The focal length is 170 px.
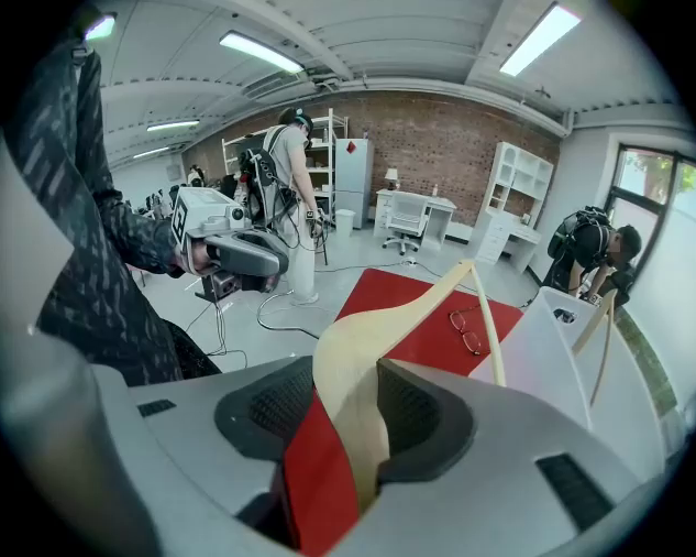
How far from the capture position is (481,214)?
2.474 meters

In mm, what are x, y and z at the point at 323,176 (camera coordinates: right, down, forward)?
(-509, -2157, 3182)

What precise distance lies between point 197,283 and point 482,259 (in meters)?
4.329

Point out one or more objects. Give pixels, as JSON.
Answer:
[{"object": "wooden clothes hanger", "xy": [410, 312]}]

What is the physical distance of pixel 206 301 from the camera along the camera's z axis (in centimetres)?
149.5

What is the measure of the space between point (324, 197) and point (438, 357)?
3437mm

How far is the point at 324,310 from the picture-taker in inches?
61.05

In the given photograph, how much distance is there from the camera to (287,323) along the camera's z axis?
1.406 metres

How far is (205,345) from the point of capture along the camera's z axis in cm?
112.1

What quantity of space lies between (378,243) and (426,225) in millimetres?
834

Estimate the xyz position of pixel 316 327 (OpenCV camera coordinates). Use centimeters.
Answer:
(-27.5, 42.4, 139.9)

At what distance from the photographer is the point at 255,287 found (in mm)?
219

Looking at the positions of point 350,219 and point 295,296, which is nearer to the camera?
point 295,296

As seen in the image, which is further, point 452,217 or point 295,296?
point 452,217

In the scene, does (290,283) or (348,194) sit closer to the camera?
(290,283)

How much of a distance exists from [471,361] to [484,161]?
11.671ft

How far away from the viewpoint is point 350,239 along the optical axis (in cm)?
281.3

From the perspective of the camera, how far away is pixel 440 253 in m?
2.552
